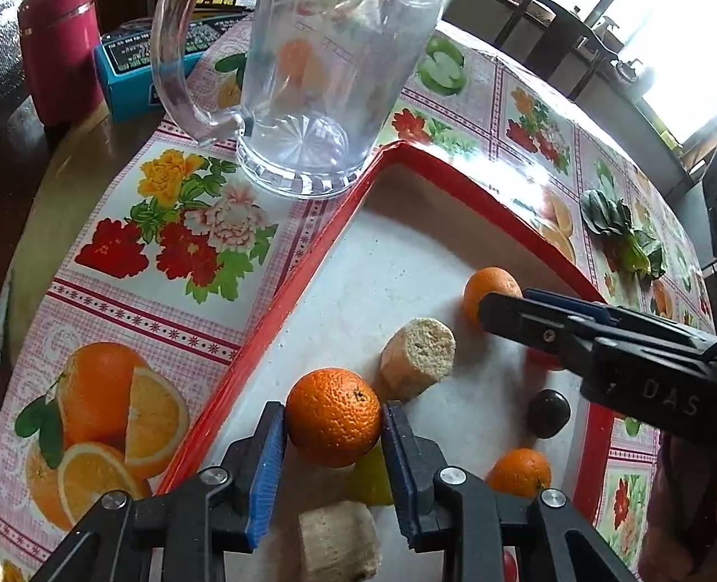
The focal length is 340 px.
What's the camera depth reading for the spot at pixel [511, 290] in centimeters? Leave out the unit.
16.6

Measure the spot at pixel [358, 255] to the spot at pixel [511, 290], straight line. In centimeters, please. Leave out the unit.
8.2

At what distance from the camera does the spot at pixel [618, 245] appear in centimeters? Leave out the unit.
29.8

Estimate the distance from the camera to the spot at pixel [538, 389]. In centimeters, please. Leave out the unit.
18.5

Range to the spot at pixel [358, 255] in centimeters? Leave out the unit.
17.9

Give me the range from the camera to the spot at pixel [65, 377]. In centimeters, please. Leave out the unit.
10.4

